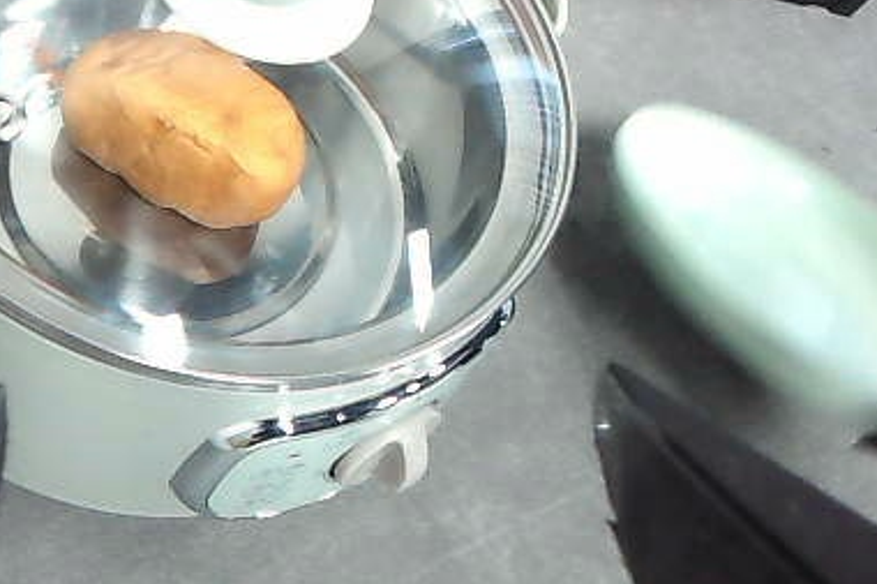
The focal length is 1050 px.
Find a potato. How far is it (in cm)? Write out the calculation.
Location: (165, 111)
Opposite edges: (84, 50), (287, 195)
Apparent span = √((287 − 84)² + (195 − 50)²) = 249 px
Physical span ≈ 9.0 cm
Distance = focal length × physical span / apparent span = 1050 × 9.0 / 249 = 38.0 cm
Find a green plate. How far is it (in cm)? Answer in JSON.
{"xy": [781, 261], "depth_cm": 48.2}
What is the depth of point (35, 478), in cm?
33.9
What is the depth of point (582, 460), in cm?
45.5
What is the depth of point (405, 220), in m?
0.44
